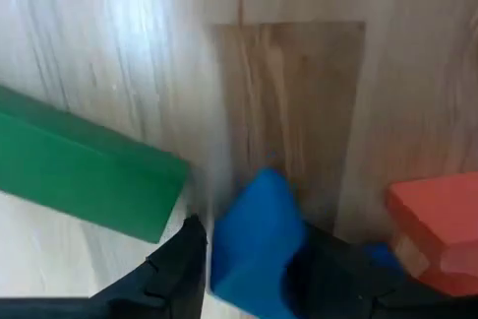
To back off from the green bar, should the gripper head right or left in the camera's view?

right

Of left or right, which half of the picture contains the red block @ [460, 222]?

right

Could the gripper sweep through the whole right half of the photo and hit the green bar?

no

Suppose the small blue block @ [251, 250] and the red block @ [460, 222] switched positions. On which side of the red block @ [460, 222] would the small blue block @ [251, 250] then be, right or left?

right

